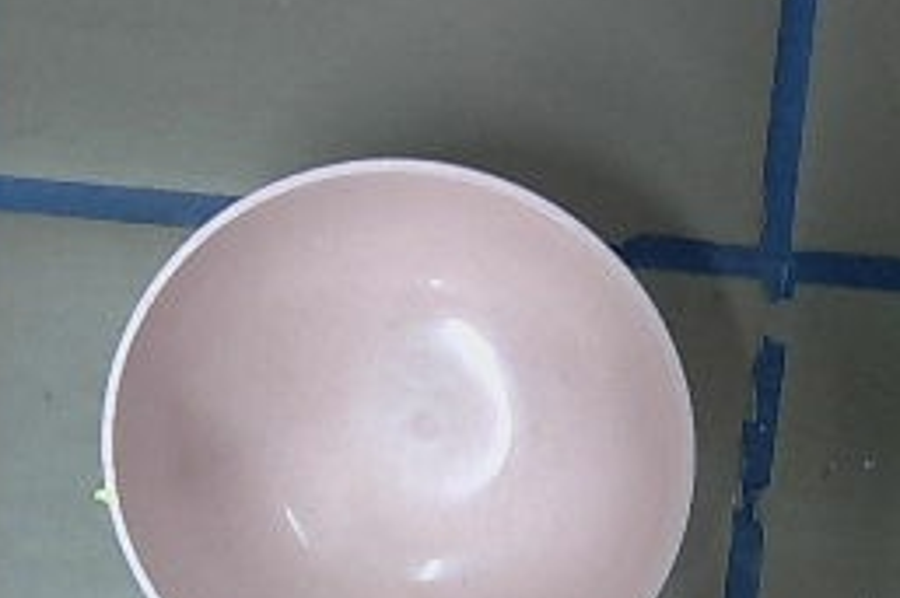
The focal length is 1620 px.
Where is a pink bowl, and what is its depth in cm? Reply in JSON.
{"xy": [400, 417], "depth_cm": 46.7}
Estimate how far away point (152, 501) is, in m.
0.42
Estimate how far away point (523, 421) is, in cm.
46.5
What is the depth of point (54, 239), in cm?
46.5
